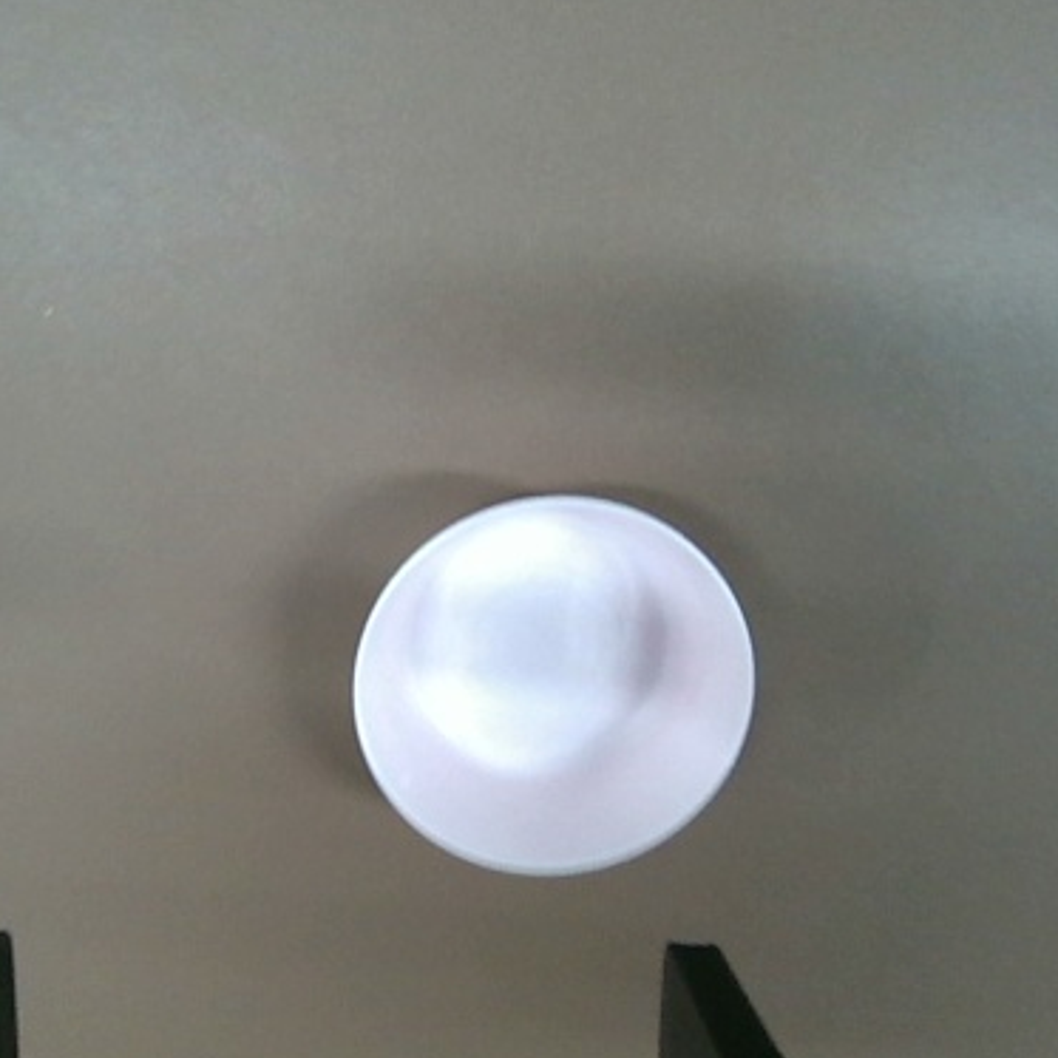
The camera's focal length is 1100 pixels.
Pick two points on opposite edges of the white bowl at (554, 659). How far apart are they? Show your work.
Real size ≈ 11.8 cm
Opposite edges: (355, 686), (753, 686)
Size in the image = 753 - 355 = 398 px
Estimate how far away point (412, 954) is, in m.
0.394
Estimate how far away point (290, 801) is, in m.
0.378
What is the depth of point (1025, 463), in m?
0.346
